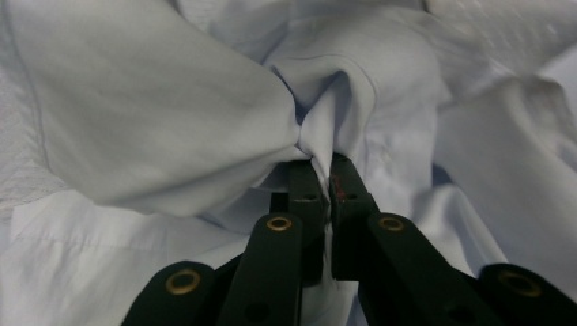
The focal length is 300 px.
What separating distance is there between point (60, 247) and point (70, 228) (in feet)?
0.033

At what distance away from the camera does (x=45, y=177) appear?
0.158 m

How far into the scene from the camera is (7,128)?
0.158 m

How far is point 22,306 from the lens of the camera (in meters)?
0.142

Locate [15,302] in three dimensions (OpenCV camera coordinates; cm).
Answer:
(-13.2, 6.7, 14.2)

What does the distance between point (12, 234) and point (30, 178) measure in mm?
29

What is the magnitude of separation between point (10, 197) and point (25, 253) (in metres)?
0.031

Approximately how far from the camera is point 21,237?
5.95 inches

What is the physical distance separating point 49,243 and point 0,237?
23mm

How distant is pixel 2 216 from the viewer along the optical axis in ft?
0.498

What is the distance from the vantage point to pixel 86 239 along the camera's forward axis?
0.510 feet

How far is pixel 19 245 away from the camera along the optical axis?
15.0 cm

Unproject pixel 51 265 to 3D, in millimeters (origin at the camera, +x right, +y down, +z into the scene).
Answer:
(-121, 52, 150)

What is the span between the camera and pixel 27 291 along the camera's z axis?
0.474 ft
